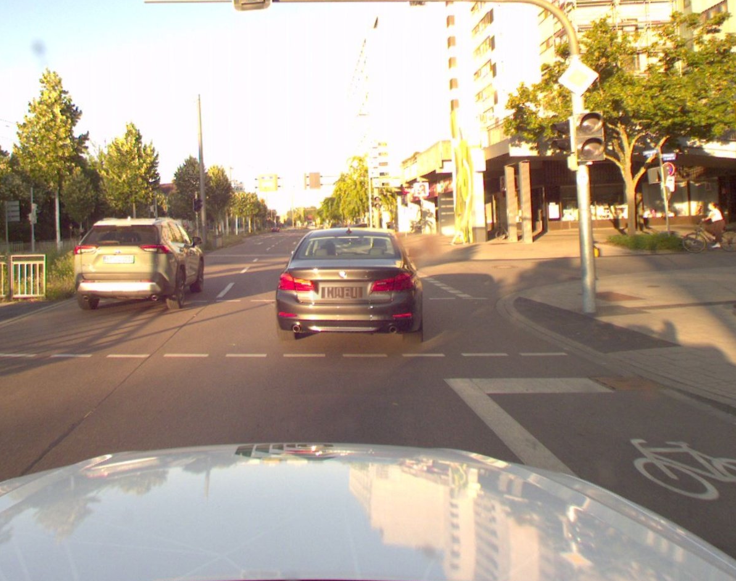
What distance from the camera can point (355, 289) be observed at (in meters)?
6.86

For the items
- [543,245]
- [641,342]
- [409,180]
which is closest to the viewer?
[641,342]

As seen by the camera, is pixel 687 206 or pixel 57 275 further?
pixel 687 206

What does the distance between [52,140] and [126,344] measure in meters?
12.8

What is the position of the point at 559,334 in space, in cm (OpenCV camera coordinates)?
(245, 52, 857)

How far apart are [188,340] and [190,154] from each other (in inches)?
1524

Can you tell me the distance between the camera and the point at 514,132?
28.2m

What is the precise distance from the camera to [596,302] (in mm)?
10999

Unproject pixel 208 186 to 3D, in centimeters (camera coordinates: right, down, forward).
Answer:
(-1203, -766, 4300)

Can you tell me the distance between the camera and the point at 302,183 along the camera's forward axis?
220 ft

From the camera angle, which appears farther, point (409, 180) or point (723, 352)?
point (409, 180)

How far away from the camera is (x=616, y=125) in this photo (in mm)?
28733

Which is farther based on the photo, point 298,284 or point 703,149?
point 703,149

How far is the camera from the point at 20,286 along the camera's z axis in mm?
12138

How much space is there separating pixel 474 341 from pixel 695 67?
23239mm

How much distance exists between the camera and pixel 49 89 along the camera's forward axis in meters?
17.6

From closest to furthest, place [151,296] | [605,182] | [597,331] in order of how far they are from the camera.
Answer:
[597,331] < [151,296] < [605,182]

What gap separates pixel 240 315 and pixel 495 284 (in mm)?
7054

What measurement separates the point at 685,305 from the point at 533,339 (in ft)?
11.2

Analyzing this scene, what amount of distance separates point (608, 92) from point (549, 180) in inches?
688

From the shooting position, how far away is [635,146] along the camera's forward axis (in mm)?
30954

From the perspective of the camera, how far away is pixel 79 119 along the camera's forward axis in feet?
59.6

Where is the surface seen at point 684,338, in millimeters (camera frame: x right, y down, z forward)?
(3659, 505, 7905)
